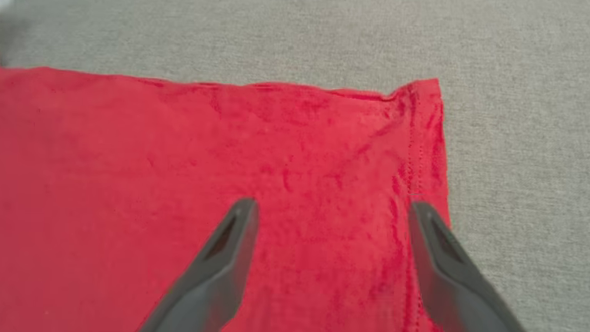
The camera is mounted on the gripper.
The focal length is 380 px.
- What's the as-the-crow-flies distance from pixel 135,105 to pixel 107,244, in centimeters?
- 7.6 centimeters.
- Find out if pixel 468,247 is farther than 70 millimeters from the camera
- Yes.
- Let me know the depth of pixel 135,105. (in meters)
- 0.204 meters.
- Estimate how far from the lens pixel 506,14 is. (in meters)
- 0.244 meters.
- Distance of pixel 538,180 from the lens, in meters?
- 0.169 meters.
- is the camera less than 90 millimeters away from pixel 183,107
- No.
